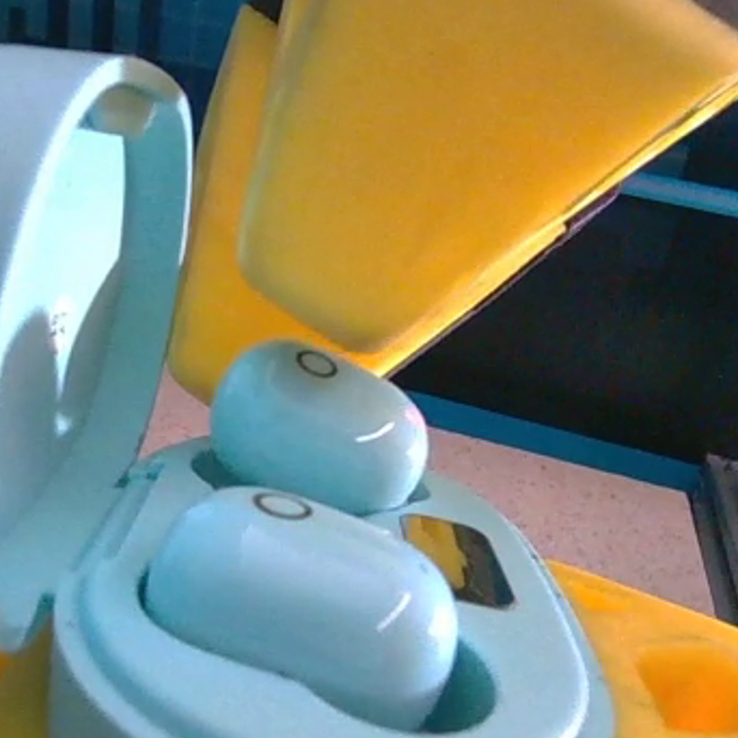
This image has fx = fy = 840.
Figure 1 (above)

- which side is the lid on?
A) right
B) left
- B
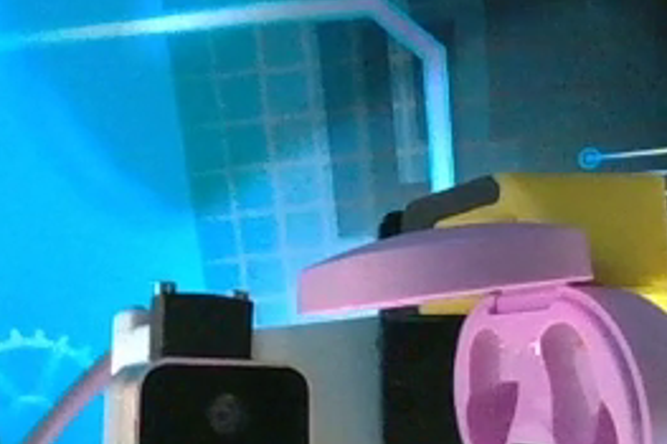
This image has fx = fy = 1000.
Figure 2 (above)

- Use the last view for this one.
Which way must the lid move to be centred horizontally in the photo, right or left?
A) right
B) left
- B
